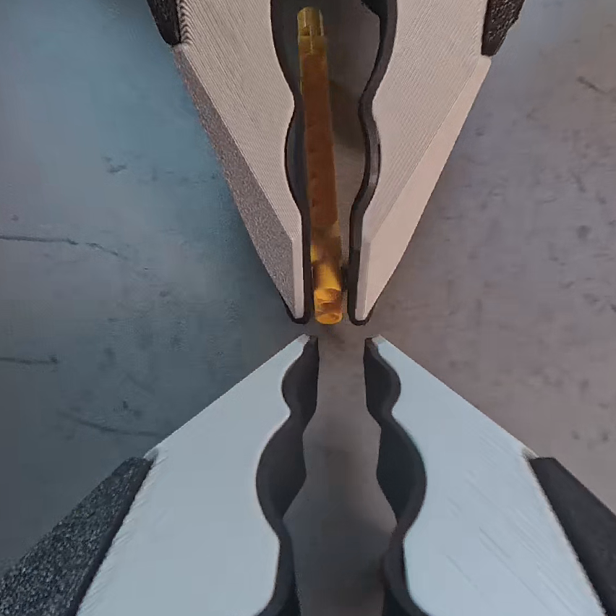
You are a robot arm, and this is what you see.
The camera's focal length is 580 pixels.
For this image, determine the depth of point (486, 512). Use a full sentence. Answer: The camera sees point (486, 512) at a depth of 0.079 m.
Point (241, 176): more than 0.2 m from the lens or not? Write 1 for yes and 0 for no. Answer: 0
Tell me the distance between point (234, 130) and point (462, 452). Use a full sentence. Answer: Going straight from point (234, 130) to point (462, 452) covers 0.083 m.
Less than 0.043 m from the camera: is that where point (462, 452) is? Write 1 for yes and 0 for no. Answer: 0
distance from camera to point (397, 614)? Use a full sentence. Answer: The depth at point (397, 614) is 0.067 m.
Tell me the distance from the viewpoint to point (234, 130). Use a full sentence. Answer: The distance from the camera to point (234, 130) is 0.133 m.
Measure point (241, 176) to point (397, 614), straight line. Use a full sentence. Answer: Taking depth into account, point (241, 176) and point (397, 614) are 0.100 m apart.
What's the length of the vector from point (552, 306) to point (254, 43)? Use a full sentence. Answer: The real-world distance between point (552, 306) and point (254, 43) is approximately 0.105 m.
